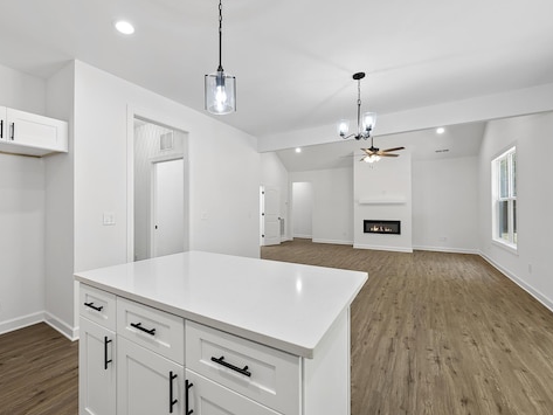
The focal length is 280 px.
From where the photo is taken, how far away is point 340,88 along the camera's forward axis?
356 cm

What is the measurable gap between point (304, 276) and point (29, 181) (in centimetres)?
301

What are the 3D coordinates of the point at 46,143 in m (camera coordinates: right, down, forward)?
(-2.11, -0.59, 2.25)

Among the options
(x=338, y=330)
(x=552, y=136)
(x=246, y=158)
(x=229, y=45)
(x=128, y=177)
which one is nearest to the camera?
(x=338, y=330)

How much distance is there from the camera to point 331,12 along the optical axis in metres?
2.15

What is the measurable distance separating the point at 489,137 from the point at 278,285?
23.9 ft

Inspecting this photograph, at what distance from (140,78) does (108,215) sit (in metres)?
1.58

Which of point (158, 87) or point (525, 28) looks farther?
point (158, 87)

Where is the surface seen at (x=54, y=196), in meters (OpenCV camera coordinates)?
(-2.31, -0.11, 2.57)

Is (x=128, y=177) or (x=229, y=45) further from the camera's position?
(x=128, y=177)

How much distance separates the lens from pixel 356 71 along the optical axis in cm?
316

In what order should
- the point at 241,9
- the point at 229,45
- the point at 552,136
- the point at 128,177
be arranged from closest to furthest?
1. the point at 241,9
2. the point at 229,45
3. the point at 128,177
4. the point at 552,136

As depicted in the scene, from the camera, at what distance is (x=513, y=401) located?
2.01m

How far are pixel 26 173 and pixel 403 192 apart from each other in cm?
830

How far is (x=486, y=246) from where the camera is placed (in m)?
7.31

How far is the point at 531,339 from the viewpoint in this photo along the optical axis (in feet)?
9.78

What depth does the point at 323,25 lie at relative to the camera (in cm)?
229

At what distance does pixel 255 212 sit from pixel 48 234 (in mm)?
3683

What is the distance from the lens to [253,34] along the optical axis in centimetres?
233

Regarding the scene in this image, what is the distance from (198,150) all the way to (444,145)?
661 cm

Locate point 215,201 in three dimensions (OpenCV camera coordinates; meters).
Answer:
(-1.05, -0.10, 4.52)

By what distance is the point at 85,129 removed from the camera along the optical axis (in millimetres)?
2496

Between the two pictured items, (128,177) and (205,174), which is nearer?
(128,177)
